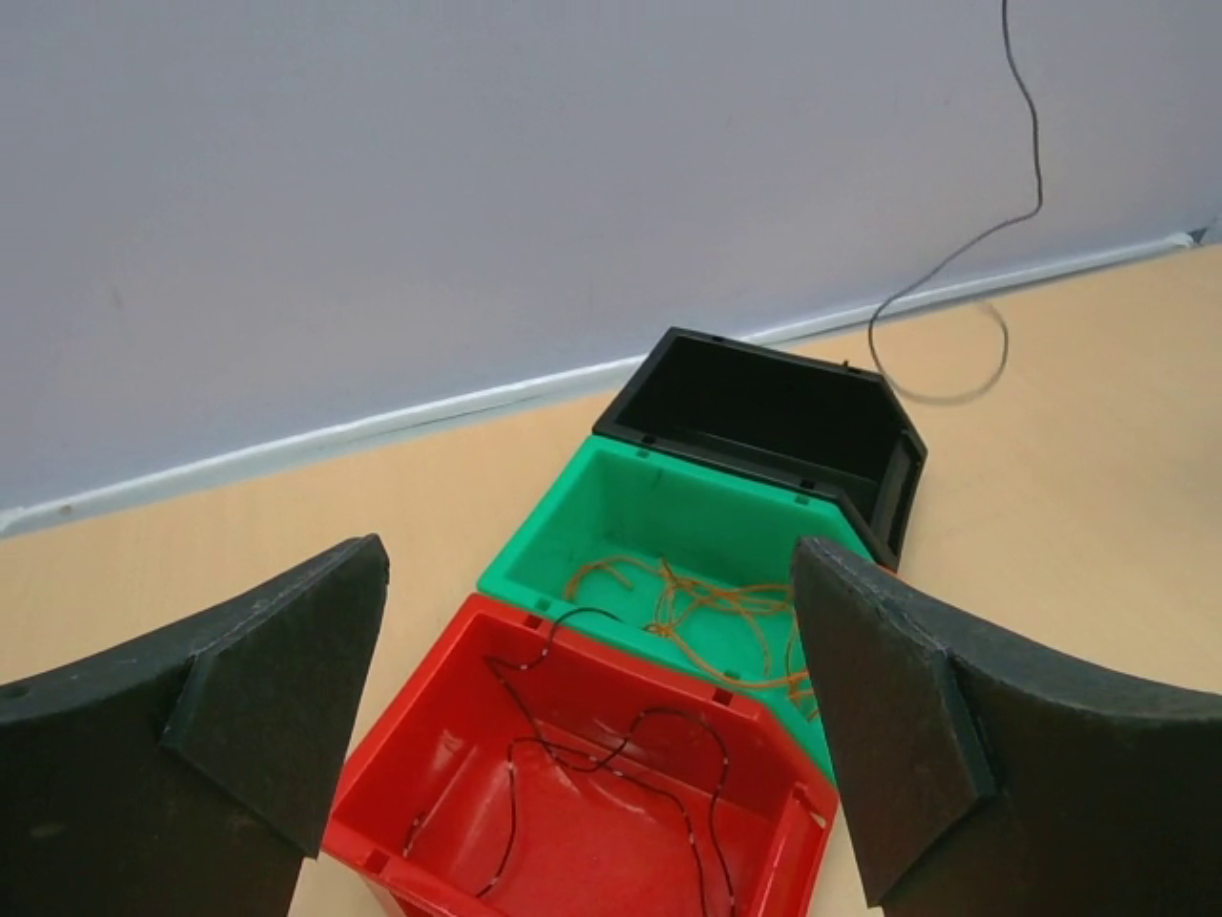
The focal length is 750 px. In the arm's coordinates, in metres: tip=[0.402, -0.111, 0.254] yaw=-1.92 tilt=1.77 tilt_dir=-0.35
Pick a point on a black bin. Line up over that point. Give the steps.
Black bin: at (816, 428)
Going straight down, the gripper lands: below the picture
Error right in the picture ≈ 0.128 m
Error up in the picture ≈ 0.281 m
Picture right, in the arm's axes = (cos(yaw), sin(yaw)) = (cos(-1.92), sin(-1.92)) = (-0.342, -0.940)
Picture up, in the arm's axes = (-sin(yaw), cos(yaw)) = (0.940, -0.342)
Move = error right · picture right + error up · picture up = 0.128 · (-0.342, -0.940) + 0.281 · (0.940, -0.342) = (0.220, -0.216) m
Target = tip + move = (0.402, -0.111) + (0.220, -0.216) = (0.622, -0.327) m
Length of the move = √(0.220² + (-0.216)²) = 0.308 m
Lined up already (within 0.02 m)? 0.308 ≥ 0.02, so no
